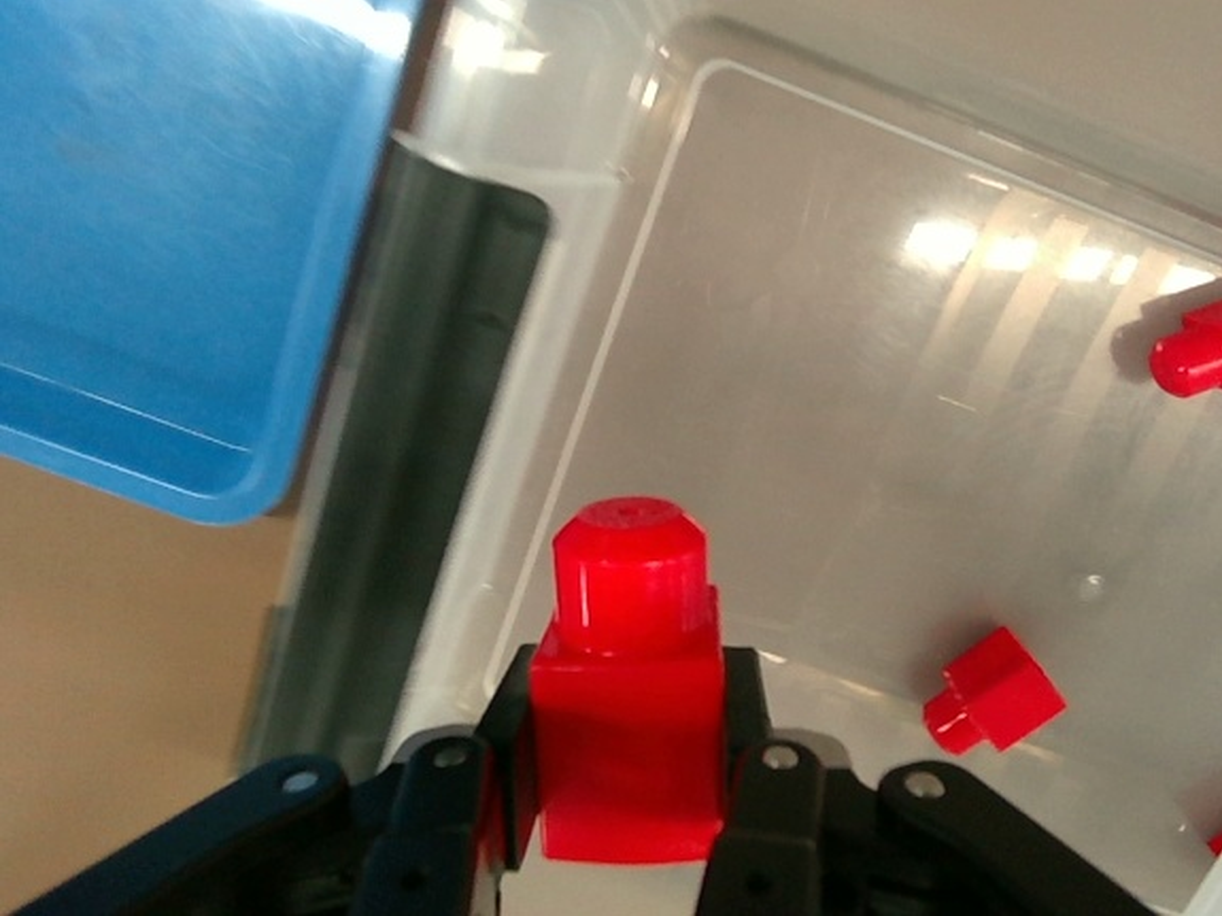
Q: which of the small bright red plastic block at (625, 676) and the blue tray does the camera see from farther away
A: blue tray
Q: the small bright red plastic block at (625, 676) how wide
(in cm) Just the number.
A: 3.1
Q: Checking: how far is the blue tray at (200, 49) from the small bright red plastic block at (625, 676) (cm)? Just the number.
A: 32.0
